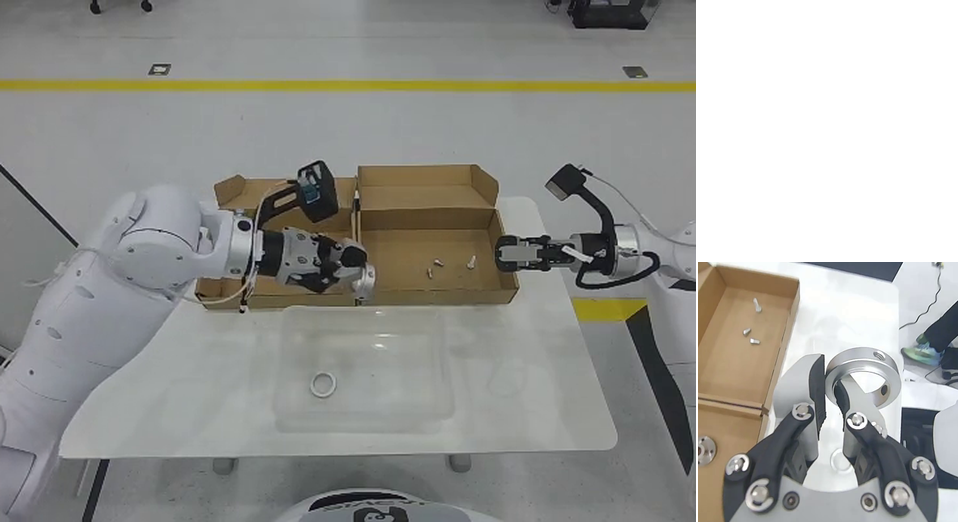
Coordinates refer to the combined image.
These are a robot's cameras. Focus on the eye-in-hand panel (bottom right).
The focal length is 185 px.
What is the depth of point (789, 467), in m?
0.08
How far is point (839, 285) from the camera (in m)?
0.54
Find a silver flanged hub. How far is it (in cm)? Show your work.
Location: (700, 450)
Endpoints: (701, 436), (701, 465)
Apparent span = 465 - 436 = 29 px
True span ≈ 5.5 cm
Depth = focal length · true span / apparent span = 185 · 5.5 / 29 = 35.1 cm
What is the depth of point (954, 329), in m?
1.12
